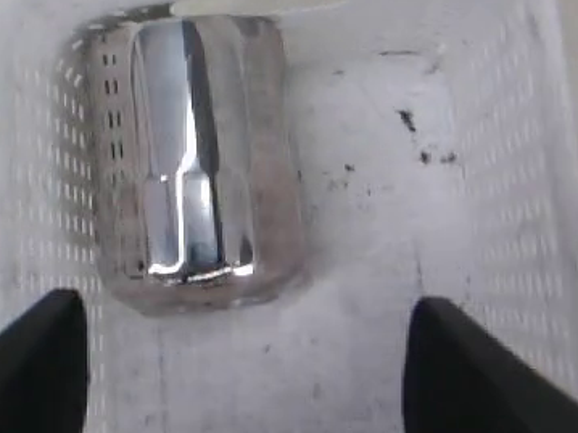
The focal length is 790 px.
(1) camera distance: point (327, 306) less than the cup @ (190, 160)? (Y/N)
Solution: N
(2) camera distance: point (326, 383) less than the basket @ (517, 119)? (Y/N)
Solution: N
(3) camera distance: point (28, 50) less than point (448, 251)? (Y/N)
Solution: Y
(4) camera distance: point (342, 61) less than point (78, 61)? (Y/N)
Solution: N
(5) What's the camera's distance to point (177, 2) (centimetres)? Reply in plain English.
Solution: 22.3 centimetres or so.
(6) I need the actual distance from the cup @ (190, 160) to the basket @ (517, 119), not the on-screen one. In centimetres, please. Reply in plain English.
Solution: My estimate is 9.1 centimetres.
